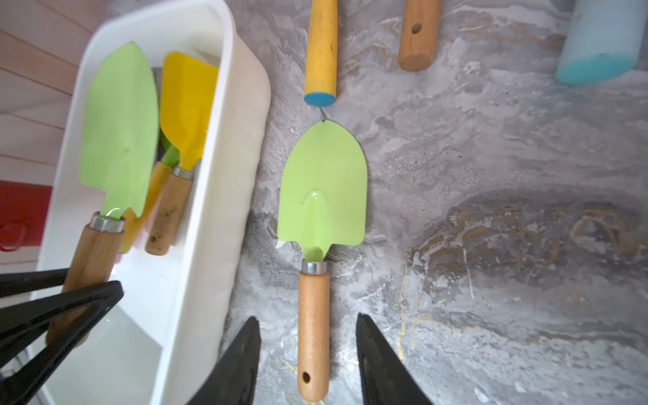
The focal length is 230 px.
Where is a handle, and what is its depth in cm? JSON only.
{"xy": [422, 17], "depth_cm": 14.1}
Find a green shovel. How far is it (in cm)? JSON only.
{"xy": [322, 198], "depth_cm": 17.1}
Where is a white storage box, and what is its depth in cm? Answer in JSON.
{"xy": [147, 356], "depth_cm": 25.1}
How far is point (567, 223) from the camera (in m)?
0.120
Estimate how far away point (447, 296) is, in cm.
14.1
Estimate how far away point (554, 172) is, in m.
0.124
